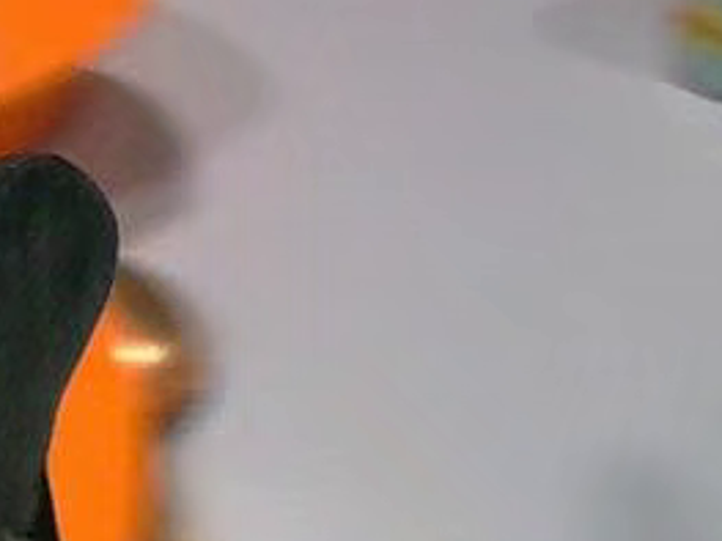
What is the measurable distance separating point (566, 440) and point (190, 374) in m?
0.095

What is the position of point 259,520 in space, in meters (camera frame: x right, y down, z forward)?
(-0.023, 0.055, 0.260)

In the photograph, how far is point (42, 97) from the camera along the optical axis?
0.341 m

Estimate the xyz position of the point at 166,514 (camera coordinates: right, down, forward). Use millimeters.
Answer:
(-44, 54, 260)

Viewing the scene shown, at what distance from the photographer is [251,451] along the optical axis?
0.907 ft

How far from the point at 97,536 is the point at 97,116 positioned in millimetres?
215

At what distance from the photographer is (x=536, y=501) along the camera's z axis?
266 millimetres

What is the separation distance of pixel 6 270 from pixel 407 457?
8.14 inches

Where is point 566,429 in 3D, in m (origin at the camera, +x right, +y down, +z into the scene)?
(0.051, 0.039, 0.284)

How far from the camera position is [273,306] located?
12.82 inches

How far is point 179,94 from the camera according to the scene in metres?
0.434

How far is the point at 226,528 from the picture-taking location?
0.257 metres

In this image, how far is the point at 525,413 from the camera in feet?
0.947

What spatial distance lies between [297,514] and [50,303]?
18.3cm

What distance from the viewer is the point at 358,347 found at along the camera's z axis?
12.22 inches

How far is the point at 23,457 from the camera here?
8.3 cm

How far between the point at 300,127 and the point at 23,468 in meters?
0.334

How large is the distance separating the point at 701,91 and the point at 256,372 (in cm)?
21.8
